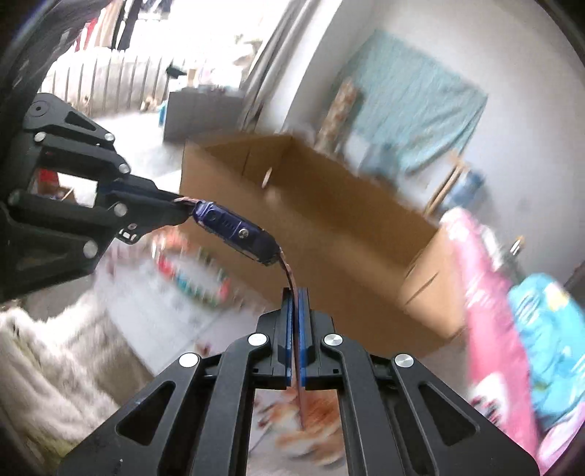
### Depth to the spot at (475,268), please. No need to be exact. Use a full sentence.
Looking through the camera, the spot at (475,268) is about 43 cm away.

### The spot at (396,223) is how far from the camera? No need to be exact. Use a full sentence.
Seen from the camera, the spot at (396,223) lies at a depth of 36 cm.

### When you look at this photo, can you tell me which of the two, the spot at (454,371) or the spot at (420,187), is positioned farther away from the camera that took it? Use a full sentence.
Of the spot at (454,371) and the spot at (420,187), the camera is farther from the spot at (420,187).

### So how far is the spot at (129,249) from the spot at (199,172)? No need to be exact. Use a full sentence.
Going straight from the spot at (129,249) to the spot at (199,172) covers 11 cm.

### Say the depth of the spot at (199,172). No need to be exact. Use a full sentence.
The camera sees the spot at (199,172) at a depth of 20 cm.

